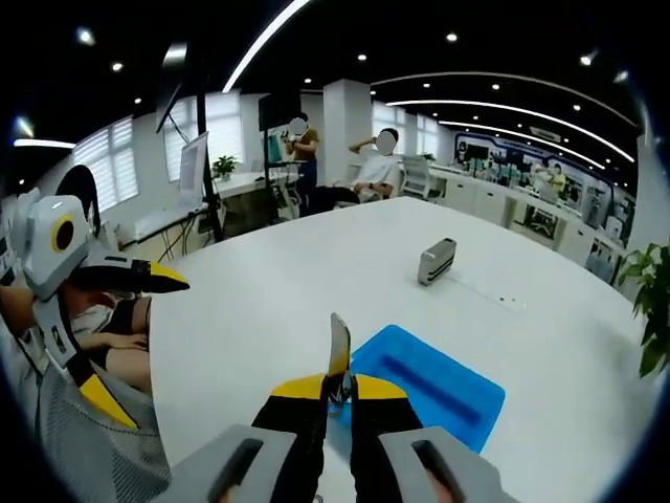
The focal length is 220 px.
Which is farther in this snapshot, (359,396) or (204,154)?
(204,154)

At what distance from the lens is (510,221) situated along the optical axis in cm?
216.7

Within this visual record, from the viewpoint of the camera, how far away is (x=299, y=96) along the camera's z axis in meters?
1.38

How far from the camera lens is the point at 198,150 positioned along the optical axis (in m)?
0.56

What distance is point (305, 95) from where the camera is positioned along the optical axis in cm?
346.7

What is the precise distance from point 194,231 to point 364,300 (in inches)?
83.38

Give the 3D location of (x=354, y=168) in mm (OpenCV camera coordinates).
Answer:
(255, -1539, 3246)

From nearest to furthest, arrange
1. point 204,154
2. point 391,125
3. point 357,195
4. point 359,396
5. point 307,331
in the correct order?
point 359,396 → point 307,331 → point 204,154 → point 357,195 → point 391,125

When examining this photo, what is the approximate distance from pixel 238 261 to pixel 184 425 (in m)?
0.41

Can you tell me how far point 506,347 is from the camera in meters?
0.26

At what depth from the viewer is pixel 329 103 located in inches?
113.85

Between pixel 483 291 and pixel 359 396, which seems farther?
pixel 483 291

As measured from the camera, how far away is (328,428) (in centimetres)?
19.2

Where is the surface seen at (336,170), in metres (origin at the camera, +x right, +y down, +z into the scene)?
(-0.026, -1.553, 3.365)

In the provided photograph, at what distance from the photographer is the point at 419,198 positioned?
248.5 centimetres

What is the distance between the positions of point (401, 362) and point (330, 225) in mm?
524

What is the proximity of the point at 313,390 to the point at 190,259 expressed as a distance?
2.040 feet

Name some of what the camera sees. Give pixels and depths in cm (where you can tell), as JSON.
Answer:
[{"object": "table", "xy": [345, 262], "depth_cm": 49.8}, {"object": "tweezers", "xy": [337, 356]}]
